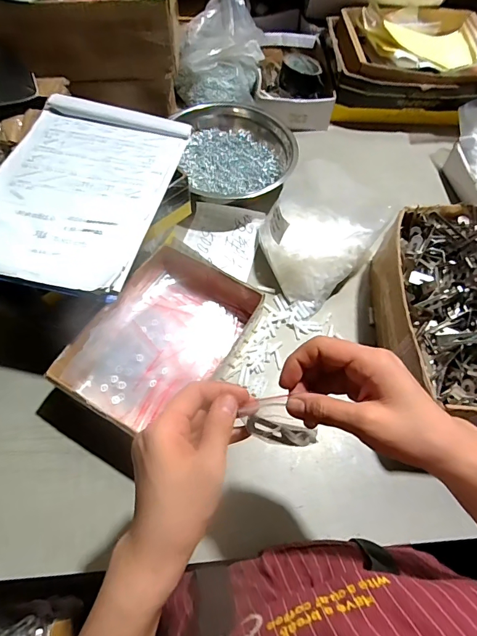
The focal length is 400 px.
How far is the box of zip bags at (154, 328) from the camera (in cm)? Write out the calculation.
Edges: (225, 274), (96, 413)
Actual size ≈ 26.2 cm
Apparent size = √((225 - 96)² + (413 - 274)²) = 190 px
Depth = focal length · actual size / apparent size = 400 · 26.2 / 190 = 55.2 cm
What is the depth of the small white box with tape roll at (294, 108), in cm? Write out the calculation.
Edges: (295, 33), (295, 131)
Actual size ≈ 21.2 cm
Apparent size = 131 - 33 = 98 px
Depth = focal length · actual size / apparent size = 400 · 21.2 / 98 = 86.5 cm
